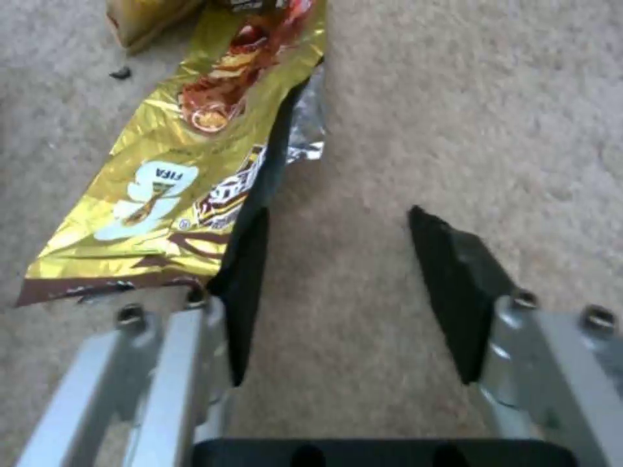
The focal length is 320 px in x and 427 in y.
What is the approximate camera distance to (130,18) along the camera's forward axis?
0.169 m

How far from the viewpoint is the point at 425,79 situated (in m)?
0.153

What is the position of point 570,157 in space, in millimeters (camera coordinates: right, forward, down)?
(107, 130, -24)

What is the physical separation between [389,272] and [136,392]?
0.287 feet

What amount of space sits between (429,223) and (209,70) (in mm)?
111

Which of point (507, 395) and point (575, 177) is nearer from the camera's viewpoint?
point (507, 395)

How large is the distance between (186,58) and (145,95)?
1.31 inches

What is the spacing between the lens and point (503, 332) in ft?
0.254

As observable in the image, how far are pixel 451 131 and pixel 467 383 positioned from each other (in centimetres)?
8.6

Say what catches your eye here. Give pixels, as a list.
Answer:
- wrapper [176, 187]

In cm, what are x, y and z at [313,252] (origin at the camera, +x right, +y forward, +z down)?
(0.1, 12.8, 0.6)

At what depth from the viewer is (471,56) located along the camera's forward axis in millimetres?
155

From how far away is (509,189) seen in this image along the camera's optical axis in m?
0.128

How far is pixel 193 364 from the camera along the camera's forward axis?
0.066 m

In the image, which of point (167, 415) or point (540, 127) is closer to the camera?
point (167, 415)

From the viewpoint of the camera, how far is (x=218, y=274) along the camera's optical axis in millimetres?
92

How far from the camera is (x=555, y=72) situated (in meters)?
0.145

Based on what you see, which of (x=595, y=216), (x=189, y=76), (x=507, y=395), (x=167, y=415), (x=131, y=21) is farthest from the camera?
(x=131, y=21)
